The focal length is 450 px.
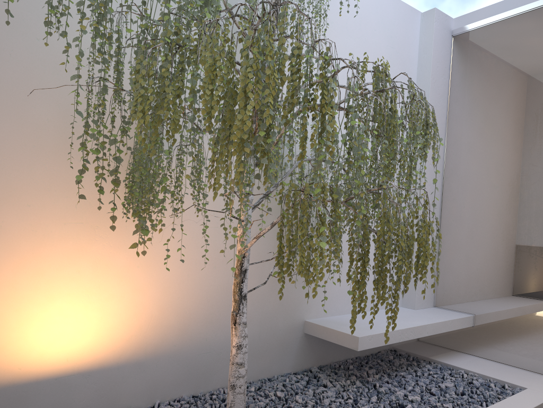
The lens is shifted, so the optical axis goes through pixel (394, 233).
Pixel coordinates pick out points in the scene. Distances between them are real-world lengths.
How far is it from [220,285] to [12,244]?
1164 millimetres

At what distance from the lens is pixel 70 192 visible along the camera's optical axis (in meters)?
2.51

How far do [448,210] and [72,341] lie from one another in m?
3.19

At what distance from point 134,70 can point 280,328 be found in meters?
2.21

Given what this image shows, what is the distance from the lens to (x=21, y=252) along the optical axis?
2369 mm

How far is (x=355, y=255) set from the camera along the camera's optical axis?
4040 millimetres

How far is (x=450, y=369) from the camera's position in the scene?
390 centimetres

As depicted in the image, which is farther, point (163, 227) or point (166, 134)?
point (163, 227)

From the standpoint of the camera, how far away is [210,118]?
1.63m

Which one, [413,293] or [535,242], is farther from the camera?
[413,293]

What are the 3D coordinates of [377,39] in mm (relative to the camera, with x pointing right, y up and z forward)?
(-215, 1785, 4087)

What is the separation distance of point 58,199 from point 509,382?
10.8 ft

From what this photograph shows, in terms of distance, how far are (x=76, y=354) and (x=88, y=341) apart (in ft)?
0.28

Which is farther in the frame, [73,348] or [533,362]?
[533,362]

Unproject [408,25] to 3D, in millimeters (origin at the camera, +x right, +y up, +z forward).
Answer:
(74, 2038, 4367)

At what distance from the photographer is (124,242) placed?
107 inches

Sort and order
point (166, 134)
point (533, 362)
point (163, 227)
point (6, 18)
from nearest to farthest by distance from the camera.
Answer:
point (166, 134)
point (6, 18)
point (163, 227)
point (533, 362)

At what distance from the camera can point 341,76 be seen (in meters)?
3.82

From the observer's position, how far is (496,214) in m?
4.13

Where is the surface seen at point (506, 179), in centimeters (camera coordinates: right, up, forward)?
(99, 50, 407)

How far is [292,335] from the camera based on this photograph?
3614 millimetres

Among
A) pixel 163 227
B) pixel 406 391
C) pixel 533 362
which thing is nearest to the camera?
pixel 163 227

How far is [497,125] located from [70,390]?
12.2ft
